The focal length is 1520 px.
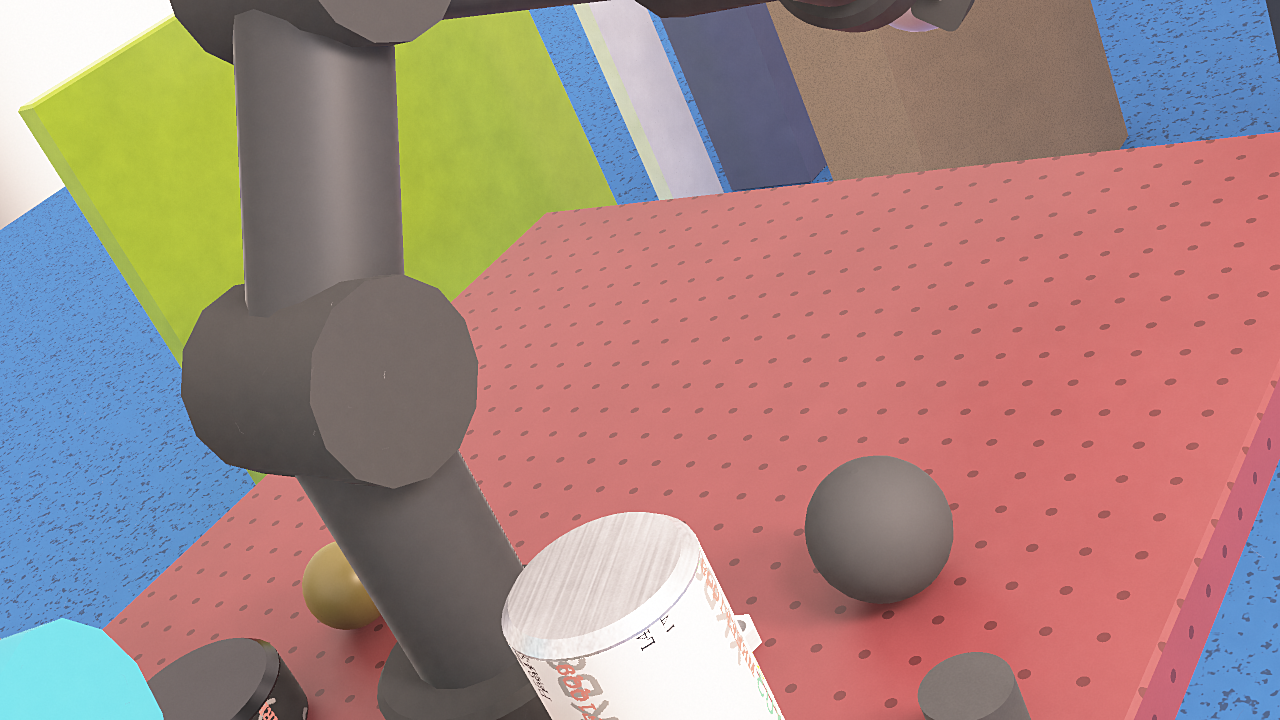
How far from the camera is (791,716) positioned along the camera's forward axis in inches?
21.99

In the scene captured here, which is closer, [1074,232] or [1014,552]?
[1014,552]

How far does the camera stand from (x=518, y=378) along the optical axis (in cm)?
89.6

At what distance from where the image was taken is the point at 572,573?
0.468 metres

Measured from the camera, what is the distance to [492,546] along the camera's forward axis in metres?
0.585

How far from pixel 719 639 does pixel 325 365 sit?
16.3 centimetres

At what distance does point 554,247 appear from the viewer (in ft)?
3.446

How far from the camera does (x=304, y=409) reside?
0.510m

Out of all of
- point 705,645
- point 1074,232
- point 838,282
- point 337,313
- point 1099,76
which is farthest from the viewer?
point 1099,76

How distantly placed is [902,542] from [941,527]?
19 mm

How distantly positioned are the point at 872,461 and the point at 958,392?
13.6 cm

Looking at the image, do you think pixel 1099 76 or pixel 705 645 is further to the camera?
pixel 1099 76

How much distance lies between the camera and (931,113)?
1860mm

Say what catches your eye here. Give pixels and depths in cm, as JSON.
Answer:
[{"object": "ball", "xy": [879, 529], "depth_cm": 55.7}]

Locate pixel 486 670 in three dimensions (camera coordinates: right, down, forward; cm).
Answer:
(-6.0, 12.1, 59.0)

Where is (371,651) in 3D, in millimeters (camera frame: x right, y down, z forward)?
(-126, 136, 709)

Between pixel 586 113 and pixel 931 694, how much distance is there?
3.128 metres

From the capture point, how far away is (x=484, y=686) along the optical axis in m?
0.589
